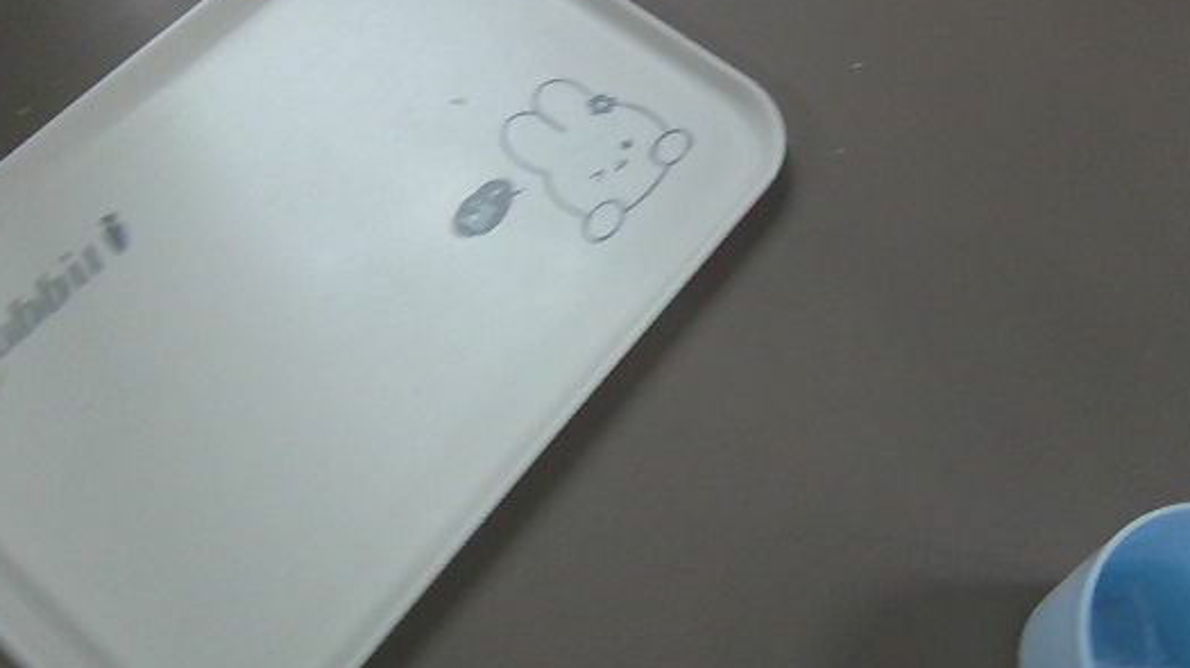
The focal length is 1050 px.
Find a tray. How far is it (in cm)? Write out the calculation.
Pixel: (307, 277)
Edge pixels: (69, 111), (509, 484)
Size in pixels = √((509 − 69)² + (484 − 111)²) = 577 px
Actual size ≈ 22.9 cm
Distance from the camera = focal length × actual size ÷ size in pixels = 1050 × 22.9 ÷ 577 = 41.7 cm
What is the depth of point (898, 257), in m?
0.437
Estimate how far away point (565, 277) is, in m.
0.417
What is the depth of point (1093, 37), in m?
0.485
